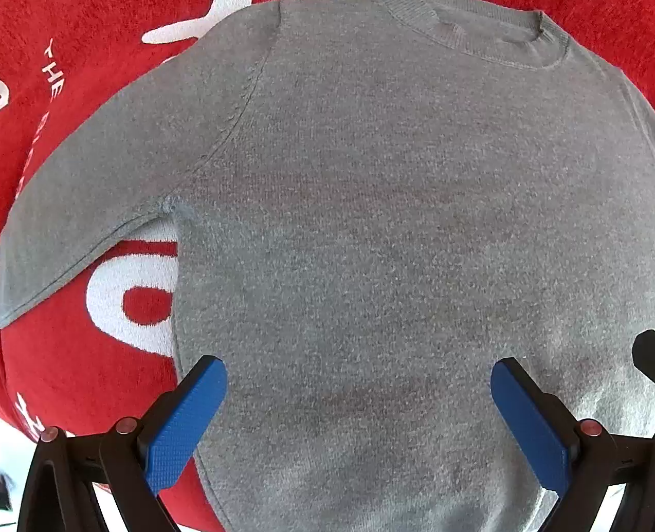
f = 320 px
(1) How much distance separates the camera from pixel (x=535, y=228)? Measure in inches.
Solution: 6.3 inches
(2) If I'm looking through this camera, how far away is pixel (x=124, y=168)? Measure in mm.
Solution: 187 millimetres
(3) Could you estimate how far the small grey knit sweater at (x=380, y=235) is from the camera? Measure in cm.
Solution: 16.9 centimetres
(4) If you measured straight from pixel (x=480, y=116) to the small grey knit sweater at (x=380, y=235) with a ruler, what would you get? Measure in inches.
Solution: 4.2 inches
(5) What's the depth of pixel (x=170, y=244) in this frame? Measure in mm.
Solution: 185 millimetres
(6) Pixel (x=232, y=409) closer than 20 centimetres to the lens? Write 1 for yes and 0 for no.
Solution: 1
